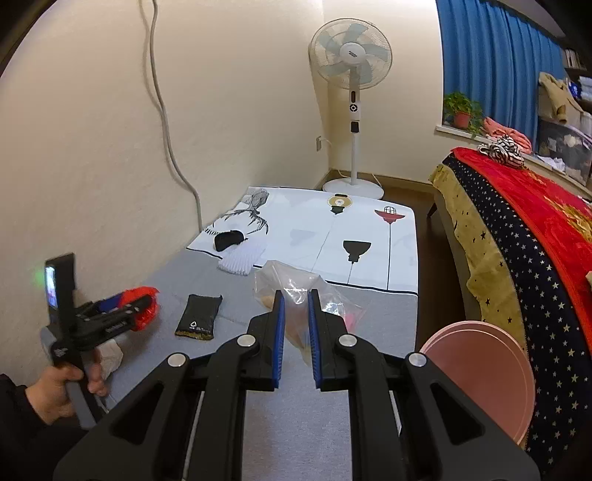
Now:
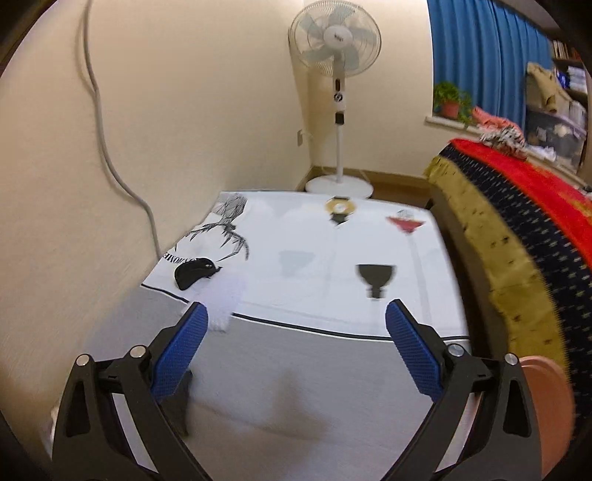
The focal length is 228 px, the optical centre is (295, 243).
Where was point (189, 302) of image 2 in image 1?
[223, 258]
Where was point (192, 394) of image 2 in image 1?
[220, 310]
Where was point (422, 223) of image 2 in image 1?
[403, 216]
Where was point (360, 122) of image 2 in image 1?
[374, 131]
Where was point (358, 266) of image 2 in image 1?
[344, 242]
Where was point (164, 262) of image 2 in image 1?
[204, 234]
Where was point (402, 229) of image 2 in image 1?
[386, 219]
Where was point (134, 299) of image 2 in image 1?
[180, 257]
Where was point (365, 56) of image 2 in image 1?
[378, 70]
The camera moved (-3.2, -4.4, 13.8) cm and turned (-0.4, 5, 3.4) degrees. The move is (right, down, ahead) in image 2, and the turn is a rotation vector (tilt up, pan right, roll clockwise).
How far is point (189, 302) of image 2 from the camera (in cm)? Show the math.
Match in image 1: (223, 258)
Lens distortion: too large to triangulate
Depth by eye ≈ 28.1 cm
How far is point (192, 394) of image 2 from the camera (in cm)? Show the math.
Match in image 1: (220, 310)
Lens distortion: too large to triangulate
Depth by eye ≈ 17.8 cm
